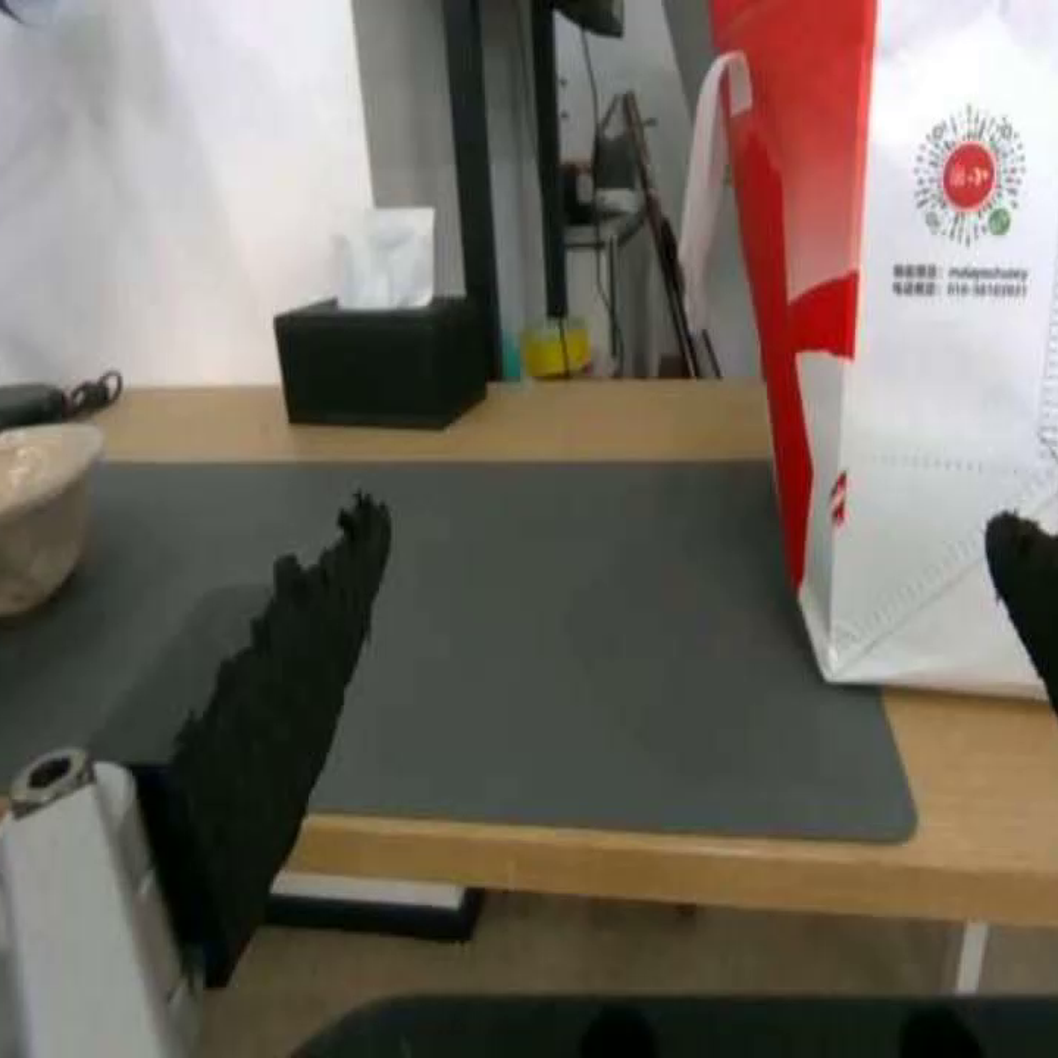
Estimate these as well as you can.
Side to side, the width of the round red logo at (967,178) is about 23 millimetres.
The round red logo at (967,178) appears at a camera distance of 322 millimetres.
